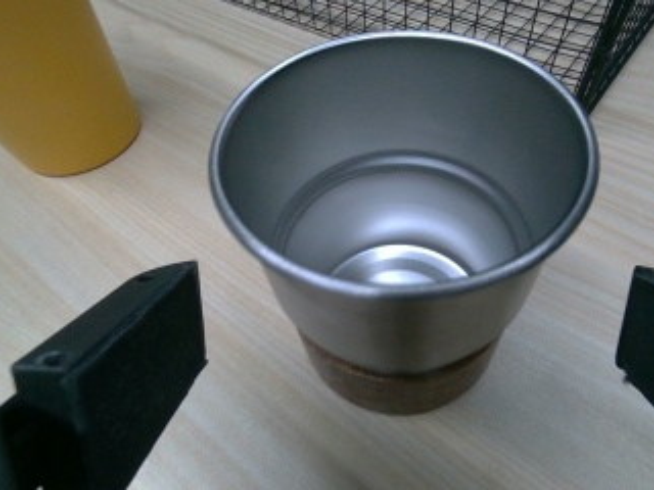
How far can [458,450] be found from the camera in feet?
0.428

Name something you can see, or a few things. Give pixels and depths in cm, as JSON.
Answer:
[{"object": "steel cup", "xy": [403, 235], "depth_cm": 16.1}]

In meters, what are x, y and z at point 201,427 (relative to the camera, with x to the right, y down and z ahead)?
(-0.040, 0.058, 0.145)

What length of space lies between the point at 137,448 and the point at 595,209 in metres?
0.180

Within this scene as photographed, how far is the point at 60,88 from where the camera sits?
0.190 meters

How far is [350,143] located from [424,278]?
5.7cm

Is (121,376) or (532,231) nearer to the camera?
(121,376)

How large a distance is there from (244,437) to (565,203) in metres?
0.115

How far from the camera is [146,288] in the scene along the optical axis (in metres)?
0.080

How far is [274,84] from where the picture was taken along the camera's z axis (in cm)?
11.2

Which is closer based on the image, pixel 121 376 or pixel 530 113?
pixel 121 376

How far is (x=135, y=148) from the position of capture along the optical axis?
0.231 meters

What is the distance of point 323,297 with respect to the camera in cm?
7.6

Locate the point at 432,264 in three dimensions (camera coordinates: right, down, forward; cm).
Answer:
(3.9, 0.7, 16.0)

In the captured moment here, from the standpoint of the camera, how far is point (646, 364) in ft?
0.249

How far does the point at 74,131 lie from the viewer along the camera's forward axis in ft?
0.673

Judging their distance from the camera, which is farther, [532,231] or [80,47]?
[80,47]

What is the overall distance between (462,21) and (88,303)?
25.2cm
